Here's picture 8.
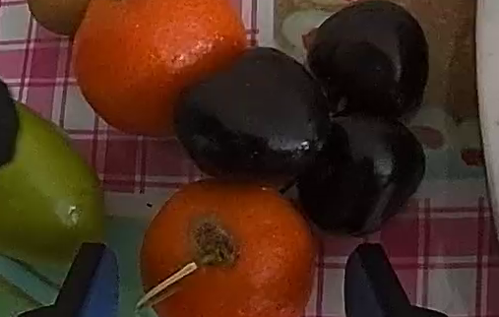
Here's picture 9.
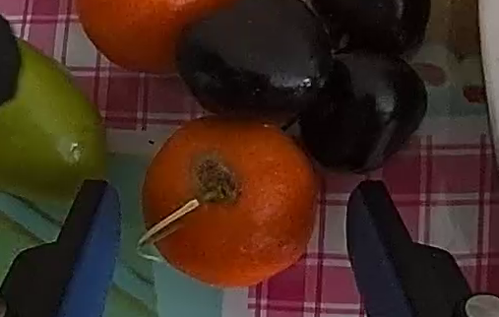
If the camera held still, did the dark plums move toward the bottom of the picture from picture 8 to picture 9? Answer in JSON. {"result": "no"}
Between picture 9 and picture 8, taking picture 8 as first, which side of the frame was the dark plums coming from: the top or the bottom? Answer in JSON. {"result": "the bottom"}
